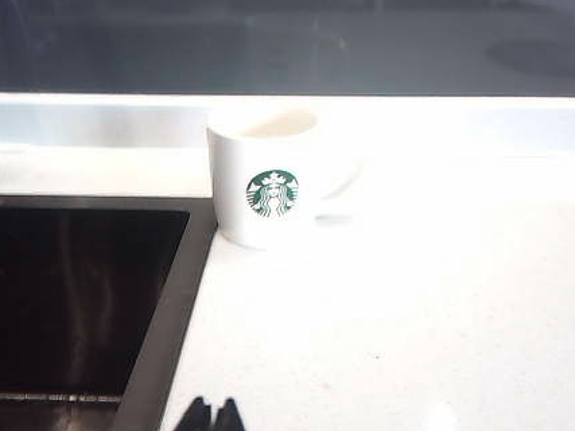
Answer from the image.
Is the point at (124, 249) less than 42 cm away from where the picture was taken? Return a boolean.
false
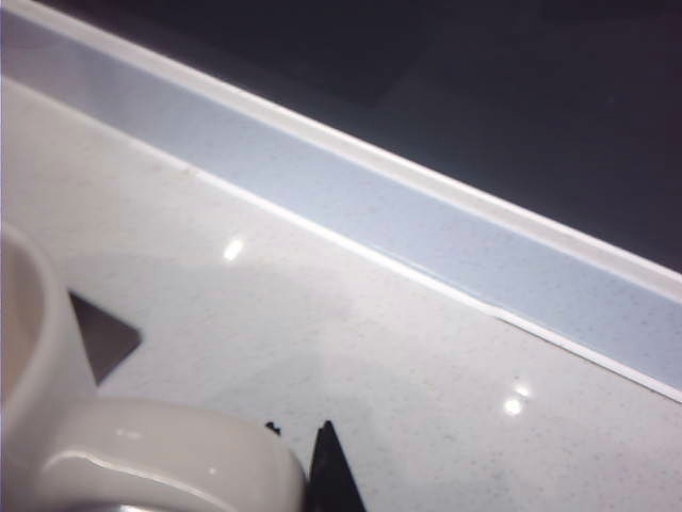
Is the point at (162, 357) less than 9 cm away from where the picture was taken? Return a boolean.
false
